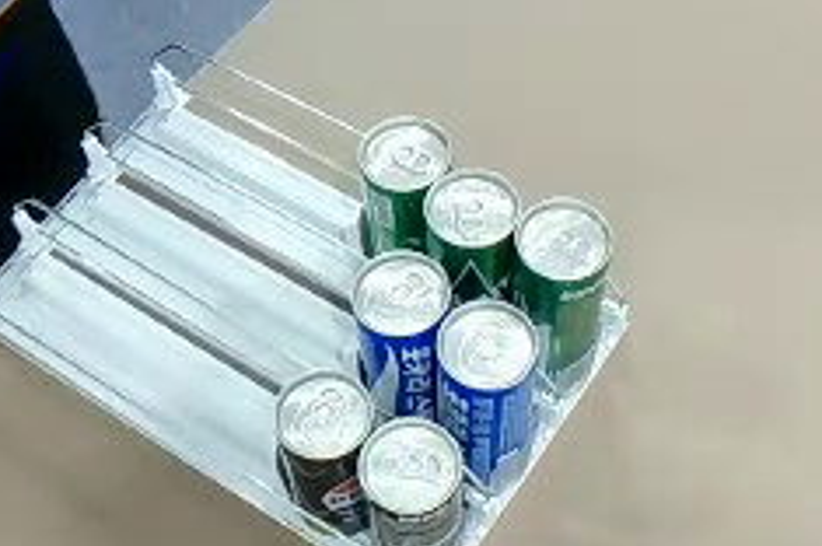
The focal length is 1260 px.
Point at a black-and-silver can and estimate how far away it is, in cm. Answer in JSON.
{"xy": [414, 470], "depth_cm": 62.2}
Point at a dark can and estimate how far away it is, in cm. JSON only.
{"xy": [327, 418], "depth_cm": 64.1}
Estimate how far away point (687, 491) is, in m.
0.732
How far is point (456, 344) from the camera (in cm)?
62.8
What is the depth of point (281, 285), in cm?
81.6
